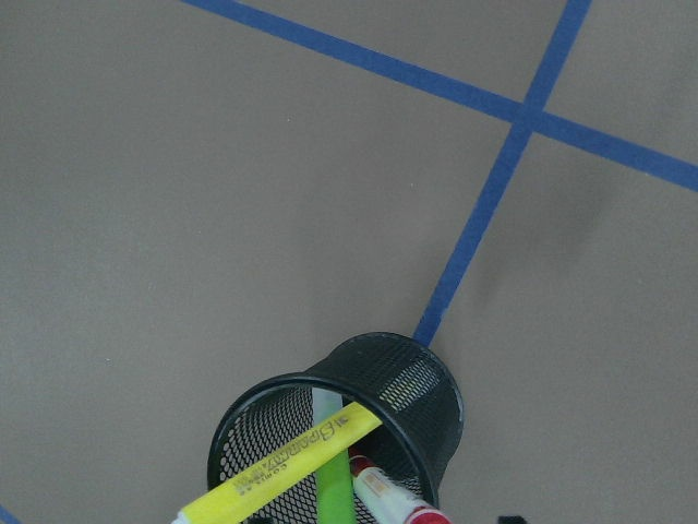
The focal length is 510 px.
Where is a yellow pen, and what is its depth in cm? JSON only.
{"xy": [285, 471], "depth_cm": 20.6}
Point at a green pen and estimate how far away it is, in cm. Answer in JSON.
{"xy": [335, 493], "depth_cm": 21.0}
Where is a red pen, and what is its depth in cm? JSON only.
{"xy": [395, 505], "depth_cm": 18.5}
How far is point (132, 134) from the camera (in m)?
0.321
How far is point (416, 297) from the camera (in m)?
0.266
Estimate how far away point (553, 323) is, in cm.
24.4
